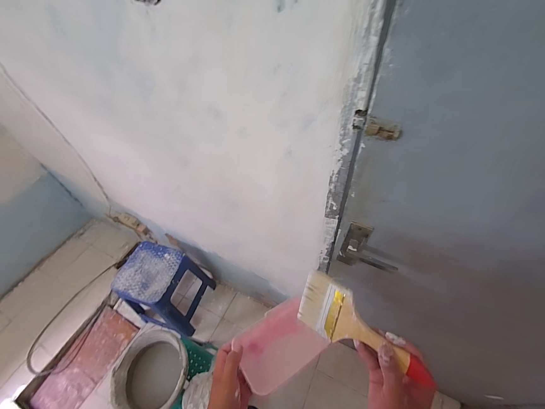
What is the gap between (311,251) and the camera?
2.780ft

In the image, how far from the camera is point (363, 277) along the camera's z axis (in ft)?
2.547

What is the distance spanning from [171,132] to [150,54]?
18.6cm

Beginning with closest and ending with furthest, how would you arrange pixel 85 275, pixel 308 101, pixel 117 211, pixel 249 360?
pixel 308 101 → pixel 249 360 → pixel 117 211 → pixel 85 275

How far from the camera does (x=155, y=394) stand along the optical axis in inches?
33.24

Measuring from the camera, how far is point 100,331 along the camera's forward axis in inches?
59.74

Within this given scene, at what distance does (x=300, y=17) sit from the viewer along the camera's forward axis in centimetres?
34.8

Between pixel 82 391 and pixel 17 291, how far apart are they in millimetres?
878

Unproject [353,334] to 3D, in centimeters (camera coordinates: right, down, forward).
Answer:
(12.1, 19.6, 37.7)

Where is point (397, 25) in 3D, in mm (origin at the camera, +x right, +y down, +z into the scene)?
(151, -217, 304)

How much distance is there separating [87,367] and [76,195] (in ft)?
3.974

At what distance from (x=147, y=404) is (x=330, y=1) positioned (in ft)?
3.797

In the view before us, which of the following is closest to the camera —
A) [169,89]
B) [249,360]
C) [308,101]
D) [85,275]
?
[308,101]

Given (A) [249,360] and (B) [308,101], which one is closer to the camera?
(B) [308,101]

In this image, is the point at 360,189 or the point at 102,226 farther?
the point at 102,226

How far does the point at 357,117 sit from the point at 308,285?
296 mm

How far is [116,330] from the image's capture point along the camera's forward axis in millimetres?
1504

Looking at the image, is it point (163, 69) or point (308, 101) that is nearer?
point (308, 101)

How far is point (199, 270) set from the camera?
1.409m

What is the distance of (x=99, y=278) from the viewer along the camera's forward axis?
173.5cm

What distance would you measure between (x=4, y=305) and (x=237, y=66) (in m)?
2.192

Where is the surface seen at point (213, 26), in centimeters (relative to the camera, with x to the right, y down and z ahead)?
(-10.1, -30.3, 42.7)

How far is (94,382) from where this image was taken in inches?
53.15
